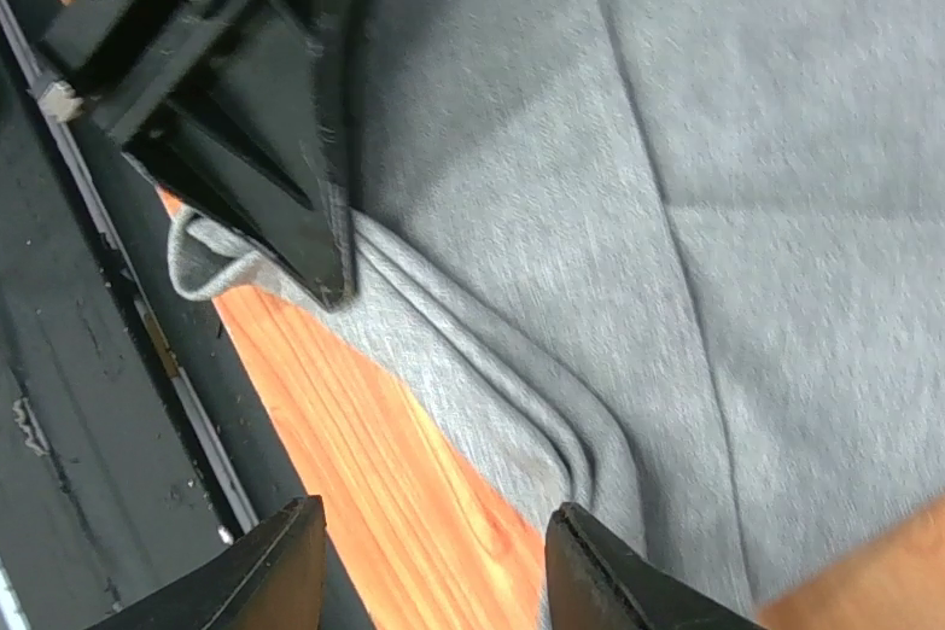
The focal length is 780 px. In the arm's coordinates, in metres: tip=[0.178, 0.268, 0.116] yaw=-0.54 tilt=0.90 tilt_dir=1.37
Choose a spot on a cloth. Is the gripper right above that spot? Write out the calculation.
Cloth: at (794, 231)
Going straight down, the gripper lands at: (554, 472)
Gap right in the image ≈ 0.064 m
Gap up in the image ≈ 0.068 m
Image right, in the arm's axes = (cos(yaw), sin(yaw)) = (cos(-0.54), sin(-0.54)) = (0.858, -0.514)
Image up, in the arm's axes = (-sin(yaw), cos(yaw)) = (0.514, 0.858)
Move = gap right × image right + gap up × image up = 0.064 × (0.858, -0.514) + 0.068 × (0.514, 0.858) = (0.090, 0.025) m
New position = tip + move = (0.178, 0.268) + (0.090, 0.025) = (0.268, 0.293) m
Distance to move = √(0.090² + 0.025²) = 0.093 m
Lined up (within 0.02 m)? 0.093 ≥ 0.02, so no
